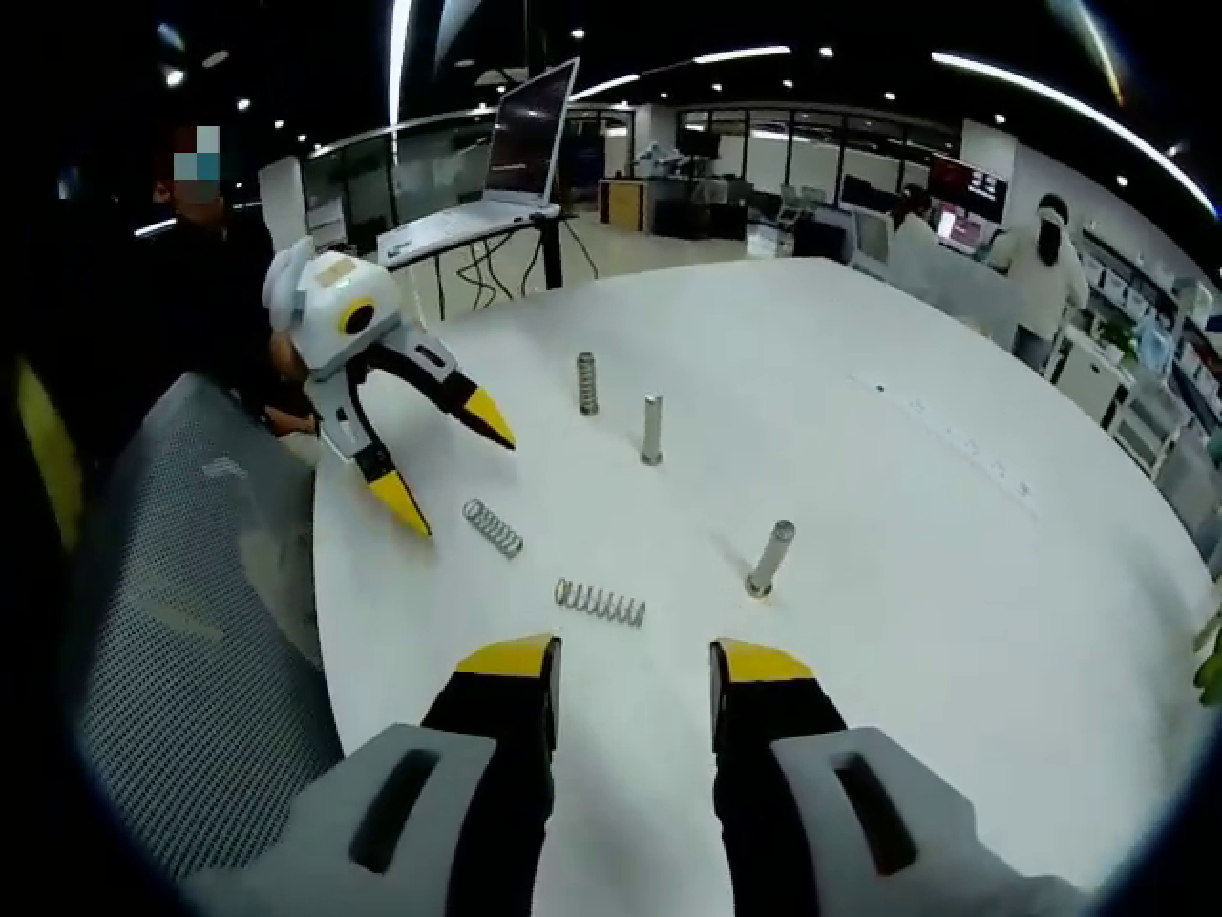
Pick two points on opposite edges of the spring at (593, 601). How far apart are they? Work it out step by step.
Physical span ≈ 5.4 cm
Opposite edges: (553, 590), (643, 616)
Apparent span = √((643 - 553)² + (616 - 590)²) = 94 px
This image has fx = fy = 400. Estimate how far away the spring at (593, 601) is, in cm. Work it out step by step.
Distance = focal length × physical span / apparent span = 400 × 5.4 / 94 = 23.0 cm
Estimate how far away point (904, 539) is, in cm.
24.9
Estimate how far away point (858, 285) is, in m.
0.749
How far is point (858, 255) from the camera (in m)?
1.895
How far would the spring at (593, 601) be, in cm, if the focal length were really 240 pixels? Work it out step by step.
Distance = focal length × physical span / apparent span = 240 × 5.4 / 94 = 13.8 cm
